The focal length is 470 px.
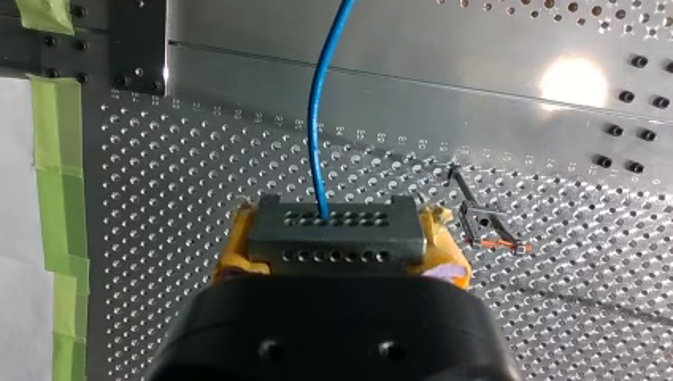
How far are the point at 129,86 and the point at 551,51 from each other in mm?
386

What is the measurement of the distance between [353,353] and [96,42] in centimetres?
46.7

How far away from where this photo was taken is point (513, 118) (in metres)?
0.437

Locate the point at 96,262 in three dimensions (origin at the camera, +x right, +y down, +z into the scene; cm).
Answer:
(-26.4, 7.3, 52.7)

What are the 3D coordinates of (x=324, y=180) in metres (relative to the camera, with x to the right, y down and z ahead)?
(-0.010, -0.016, 0.473)

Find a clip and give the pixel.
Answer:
(480, 227)

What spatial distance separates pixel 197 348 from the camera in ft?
0.238

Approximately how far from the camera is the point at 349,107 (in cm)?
44.7

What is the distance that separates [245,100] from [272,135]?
41 millimetres

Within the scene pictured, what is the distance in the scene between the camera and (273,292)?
0.083m

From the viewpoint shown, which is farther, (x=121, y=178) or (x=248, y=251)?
(x=121, y=178)

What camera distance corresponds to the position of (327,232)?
4.67 inches

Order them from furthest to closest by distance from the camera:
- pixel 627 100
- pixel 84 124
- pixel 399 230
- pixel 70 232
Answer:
1. pixel 70 232
2. pixel 84 124
3. pixel 627 100
4. pixel 399 230

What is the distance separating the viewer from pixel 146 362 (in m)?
0.568

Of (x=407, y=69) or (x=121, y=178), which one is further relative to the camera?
(x=121, y=178)

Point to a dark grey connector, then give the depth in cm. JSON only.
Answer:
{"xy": [294, 224], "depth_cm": 12.2}

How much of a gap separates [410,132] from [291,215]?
341mm

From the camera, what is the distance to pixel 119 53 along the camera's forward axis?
44.3 centimetres

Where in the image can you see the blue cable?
[313, 119]

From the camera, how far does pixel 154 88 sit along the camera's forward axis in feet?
1.473
